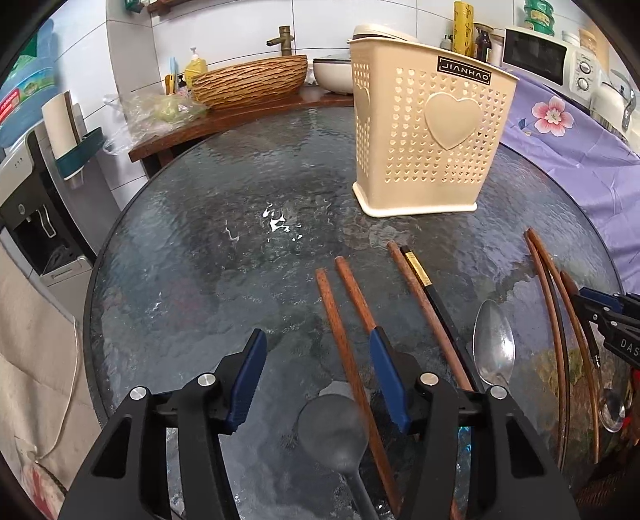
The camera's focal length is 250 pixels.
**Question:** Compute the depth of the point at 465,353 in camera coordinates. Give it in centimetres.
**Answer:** Approx. 13 cm

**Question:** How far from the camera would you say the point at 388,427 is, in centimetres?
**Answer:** Approx. 11 cm

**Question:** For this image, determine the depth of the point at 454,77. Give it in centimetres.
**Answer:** Approx. 12 cm

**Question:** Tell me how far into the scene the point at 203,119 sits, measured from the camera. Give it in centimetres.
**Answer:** Approx. 56 cm

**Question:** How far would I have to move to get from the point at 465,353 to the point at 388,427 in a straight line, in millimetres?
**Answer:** Approx. 67 mm

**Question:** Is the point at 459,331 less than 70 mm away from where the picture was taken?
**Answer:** No

